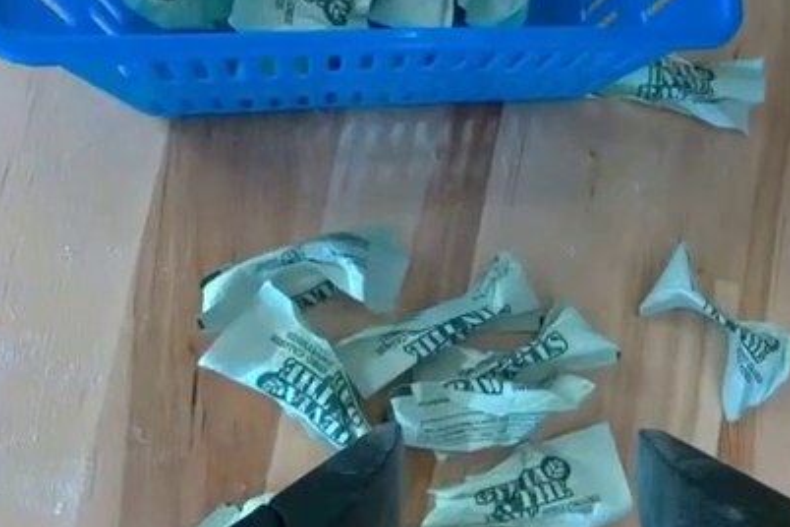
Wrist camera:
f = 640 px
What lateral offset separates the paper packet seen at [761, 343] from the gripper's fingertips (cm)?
7.4 centimeters to the right.
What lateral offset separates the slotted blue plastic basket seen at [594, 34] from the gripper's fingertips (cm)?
1.7 centimeters to the right.
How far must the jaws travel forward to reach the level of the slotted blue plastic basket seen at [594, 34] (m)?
0.056 meters.
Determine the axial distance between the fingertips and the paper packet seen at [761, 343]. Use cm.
7.8 centimeters.
